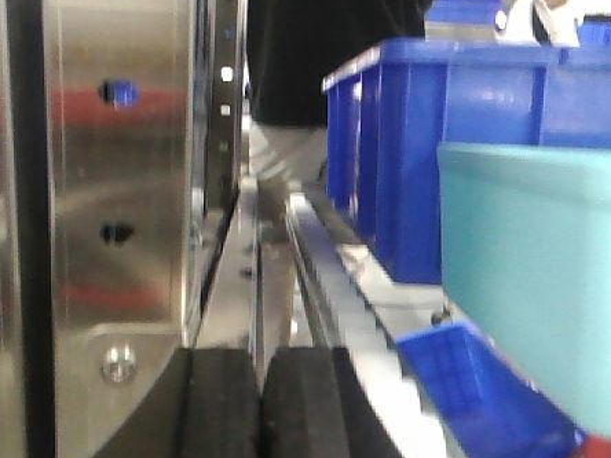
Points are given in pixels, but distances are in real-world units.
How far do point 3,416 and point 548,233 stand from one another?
0.744 feet

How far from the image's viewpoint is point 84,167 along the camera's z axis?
0.232m

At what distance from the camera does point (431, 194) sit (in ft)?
1.549

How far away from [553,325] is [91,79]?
0.703 feet

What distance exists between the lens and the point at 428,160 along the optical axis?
1.536 feet

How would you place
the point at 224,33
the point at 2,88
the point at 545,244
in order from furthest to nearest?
the point at 224,33, the point at 545,244, the point at 2,88

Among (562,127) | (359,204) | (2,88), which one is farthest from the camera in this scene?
(359,204)

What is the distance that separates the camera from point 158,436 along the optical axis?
0.283 feet

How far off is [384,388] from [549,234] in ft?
0.387

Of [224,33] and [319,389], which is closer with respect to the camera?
[319,389]

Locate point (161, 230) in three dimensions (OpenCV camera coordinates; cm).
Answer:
(-5.1, 0.1, 23.8)

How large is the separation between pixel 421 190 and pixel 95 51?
29.4 centimetres

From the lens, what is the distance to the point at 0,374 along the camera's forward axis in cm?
24.4

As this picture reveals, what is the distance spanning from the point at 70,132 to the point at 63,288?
56 mm

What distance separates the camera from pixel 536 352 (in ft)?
1.054

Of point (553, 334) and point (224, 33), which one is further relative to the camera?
point (224, 33)

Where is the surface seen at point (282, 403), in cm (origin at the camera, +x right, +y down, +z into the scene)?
(-0.3, 2.4, 9.4)

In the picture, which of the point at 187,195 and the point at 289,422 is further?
the point at 187,195

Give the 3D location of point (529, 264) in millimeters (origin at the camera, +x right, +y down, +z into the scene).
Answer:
(103, 16, 329)

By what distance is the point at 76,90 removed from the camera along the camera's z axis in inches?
8.83

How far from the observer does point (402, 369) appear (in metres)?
0.380

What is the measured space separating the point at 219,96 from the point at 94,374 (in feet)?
1.987

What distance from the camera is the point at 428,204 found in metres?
0.475
